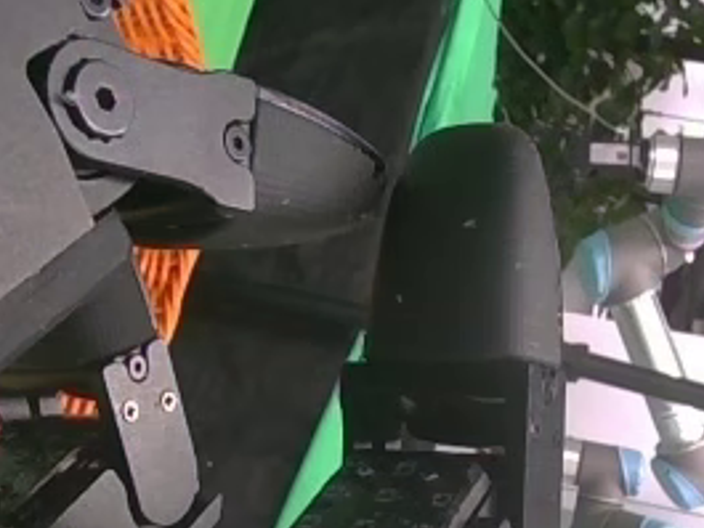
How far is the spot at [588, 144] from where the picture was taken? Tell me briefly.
I'd say 1.32 m.
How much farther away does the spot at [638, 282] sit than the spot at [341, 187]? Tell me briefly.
Something like 1.52 m.
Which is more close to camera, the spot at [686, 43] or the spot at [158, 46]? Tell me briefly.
The spot at [158, 46] is closest.
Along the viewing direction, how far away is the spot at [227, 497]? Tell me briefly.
0.90 m.
